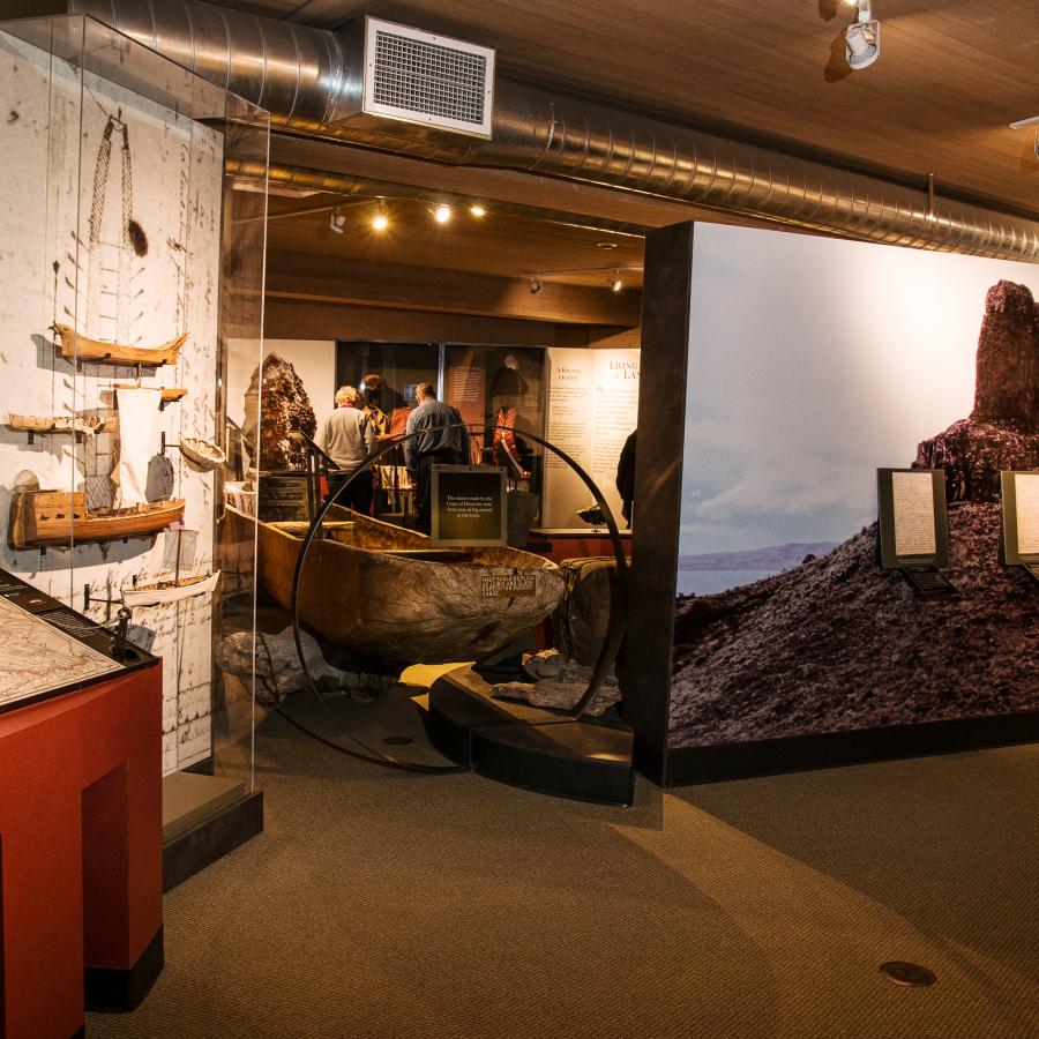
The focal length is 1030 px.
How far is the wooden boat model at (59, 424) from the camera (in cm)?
277.3
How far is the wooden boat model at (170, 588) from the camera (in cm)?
301.0
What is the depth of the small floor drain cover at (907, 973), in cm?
266.6
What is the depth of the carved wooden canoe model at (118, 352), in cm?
278.9
